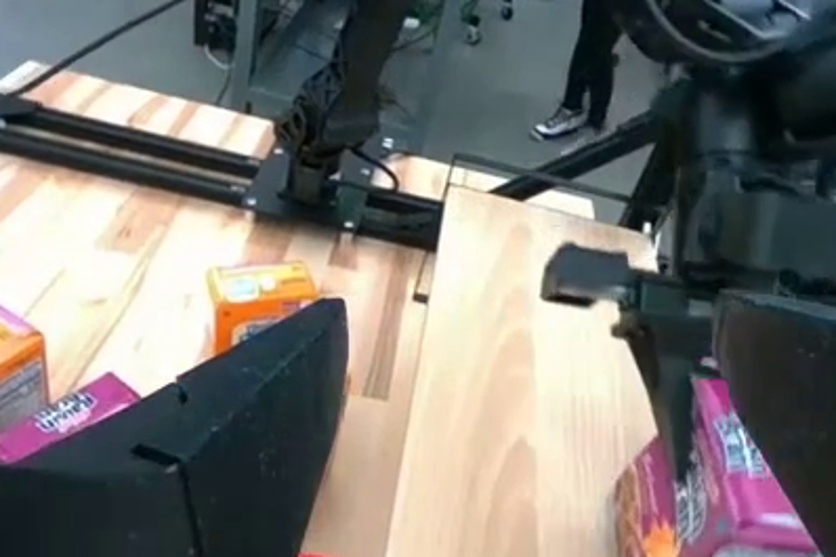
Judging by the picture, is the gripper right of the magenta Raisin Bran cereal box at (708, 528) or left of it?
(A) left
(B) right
(A)
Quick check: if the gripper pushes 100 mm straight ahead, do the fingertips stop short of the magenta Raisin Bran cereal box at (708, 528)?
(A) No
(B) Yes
(B)
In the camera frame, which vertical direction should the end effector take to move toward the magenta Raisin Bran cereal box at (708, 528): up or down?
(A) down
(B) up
(A)
